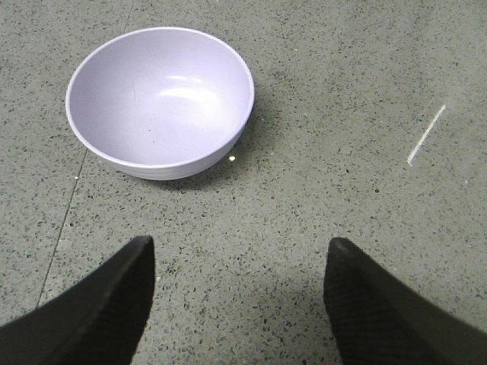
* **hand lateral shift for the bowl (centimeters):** left: 6.9
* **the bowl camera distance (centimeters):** 32.5
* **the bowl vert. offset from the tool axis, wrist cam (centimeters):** up: 1.0
